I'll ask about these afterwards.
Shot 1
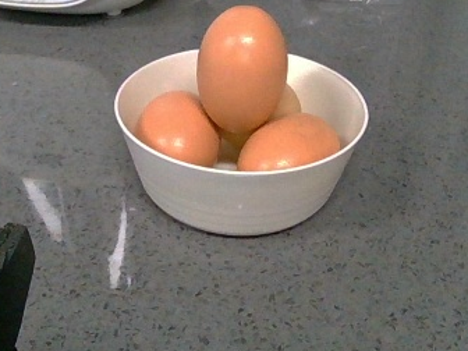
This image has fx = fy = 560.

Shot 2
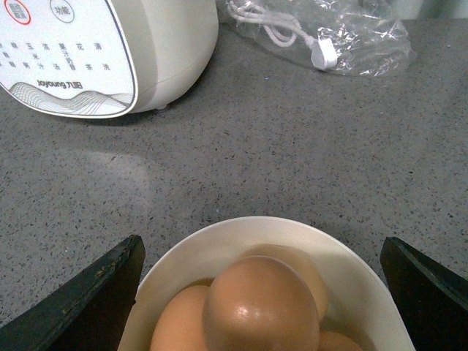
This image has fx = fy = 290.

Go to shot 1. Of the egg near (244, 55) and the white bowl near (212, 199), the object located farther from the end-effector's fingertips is the egg.
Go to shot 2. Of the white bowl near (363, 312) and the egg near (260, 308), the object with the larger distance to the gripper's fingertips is the white bowl.
